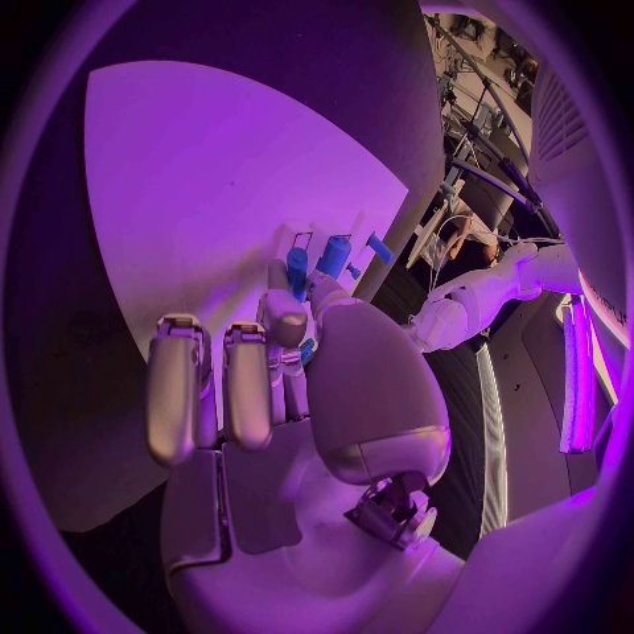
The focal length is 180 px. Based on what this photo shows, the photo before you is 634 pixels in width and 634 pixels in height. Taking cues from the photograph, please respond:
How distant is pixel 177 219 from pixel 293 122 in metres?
0.07

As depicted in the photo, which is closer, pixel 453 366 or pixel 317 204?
pixel 317 204

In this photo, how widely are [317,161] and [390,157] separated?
0.400 feet

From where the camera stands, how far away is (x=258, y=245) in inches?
4.54

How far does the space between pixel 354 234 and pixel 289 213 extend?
0.381 ft

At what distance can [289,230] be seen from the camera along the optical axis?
0.12 meters

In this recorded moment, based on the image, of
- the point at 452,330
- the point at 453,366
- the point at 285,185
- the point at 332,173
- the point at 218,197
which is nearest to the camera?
the point at 218,197

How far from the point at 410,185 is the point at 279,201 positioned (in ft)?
0.94

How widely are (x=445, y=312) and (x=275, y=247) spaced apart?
12.99 inches

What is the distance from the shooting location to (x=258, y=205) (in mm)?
96

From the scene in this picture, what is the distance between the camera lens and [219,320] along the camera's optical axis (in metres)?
0.13

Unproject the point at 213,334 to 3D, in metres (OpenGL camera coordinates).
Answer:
(-0.081, -0.012, -0.133)

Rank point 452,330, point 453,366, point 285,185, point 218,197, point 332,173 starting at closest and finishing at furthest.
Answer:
point 218,197 → point 285,185 → point 332,173 → point 452,330 → point 453,366

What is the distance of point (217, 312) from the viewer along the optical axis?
4.82 inches

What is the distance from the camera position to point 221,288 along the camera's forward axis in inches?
4.44

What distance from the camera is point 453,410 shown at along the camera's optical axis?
1286 millimetres

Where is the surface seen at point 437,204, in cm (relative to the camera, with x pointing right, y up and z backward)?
(109.6, 78.2, -119.9)

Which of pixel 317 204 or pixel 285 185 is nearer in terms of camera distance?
pixel 285 185

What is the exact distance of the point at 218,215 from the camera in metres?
0.08

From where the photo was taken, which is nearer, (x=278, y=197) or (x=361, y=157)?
(x=278, y=197)

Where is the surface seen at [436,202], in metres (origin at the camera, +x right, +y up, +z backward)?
(1.085, 0.791, -1.201)

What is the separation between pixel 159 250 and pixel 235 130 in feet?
0.19

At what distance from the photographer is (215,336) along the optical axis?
13.7cm
